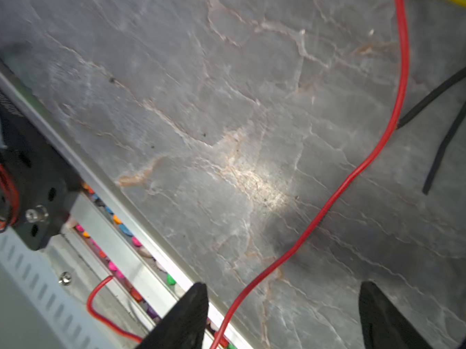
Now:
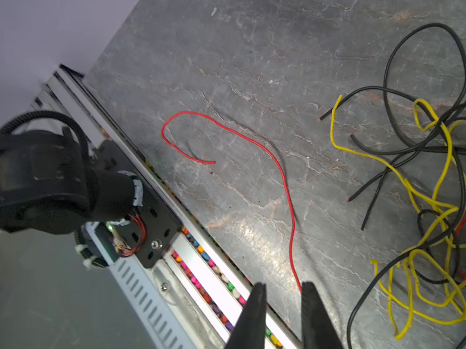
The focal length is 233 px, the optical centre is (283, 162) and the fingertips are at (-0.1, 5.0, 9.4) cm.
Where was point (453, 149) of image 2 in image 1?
out of view
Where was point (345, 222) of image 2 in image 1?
[383, 173]
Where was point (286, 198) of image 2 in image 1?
[258, 126]
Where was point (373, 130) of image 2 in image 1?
out of view
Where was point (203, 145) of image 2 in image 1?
[90, 24]
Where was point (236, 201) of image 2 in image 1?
[163, 136]
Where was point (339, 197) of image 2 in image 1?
[372, 120]
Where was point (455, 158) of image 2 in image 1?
out of view
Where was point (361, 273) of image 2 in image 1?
[412, 276]
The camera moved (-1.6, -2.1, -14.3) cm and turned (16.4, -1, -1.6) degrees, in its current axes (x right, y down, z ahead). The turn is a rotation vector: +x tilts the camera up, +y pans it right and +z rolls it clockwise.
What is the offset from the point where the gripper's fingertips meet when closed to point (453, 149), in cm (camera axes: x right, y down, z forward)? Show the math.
Same point in image 1: out of view, so can't triangulate
Estimated depth: about 19.9 cm
Right of the camera = (x - centre x) * depth / focal length = (453 - 283) * 19.9 / 233 = 14.5 cm
Down from the camera = (y - centre y) * depth / focal length = (149 - 162) * 19.9 / 233 = -1.1 cm
From the fingertips = (right, down, depth) - fingertips = (14.5, -1.1, 19.9) - (-0.1, 5.0, 9.4) = (14.6, -6.1, 10.5) cm
Is that point where the fingertips would close? no
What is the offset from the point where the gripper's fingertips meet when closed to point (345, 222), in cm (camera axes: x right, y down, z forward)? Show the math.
Same point in image 1: (383, 173)
Lens distortion: small
Without the rotation = (383, 173) rotated by (-16.4, 1, 1.6) degrees = (393, 246)
Shift in x = 393 - 345 = 48 px
Pixels from centre = 393 - 283 = 110 px
Depth = (focal length * move right - pixels from centre * move ahead) / shift = (233 * (-1.6) - 110 * (-14.3)) / 48 = (-372.8 - (-1573)) / 48 = 1200.2 / 48 = 25.0 cm
Right of the camera: about 6.7 cm
Down from the camera: about 6.0 cm
From the fingertips = (right, down, depth) - fingertips = (6.7, 6.0, 25.0) - (-0.1, 5.0, 9.4) = (6.8, 1.0, 15.6) cm
Is that point where the fingertips would close? no
